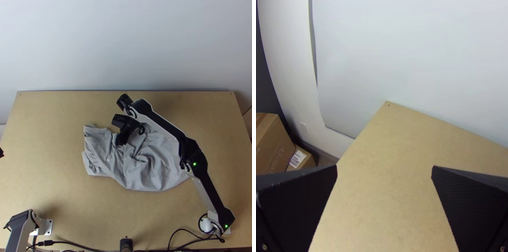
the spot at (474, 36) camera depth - 39 centimetres
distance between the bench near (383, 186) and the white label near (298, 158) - 107 centimetres
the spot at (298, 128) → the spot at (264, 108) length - 39 centimetres
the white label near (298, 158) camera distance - 121 centimetres
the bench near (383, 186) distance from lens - 42 centimetres
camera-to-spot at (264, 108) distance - 108 centimetres
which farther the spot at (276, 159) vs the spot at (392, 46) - the spot at (276, 159)
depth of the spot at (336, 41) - 62 centimetres
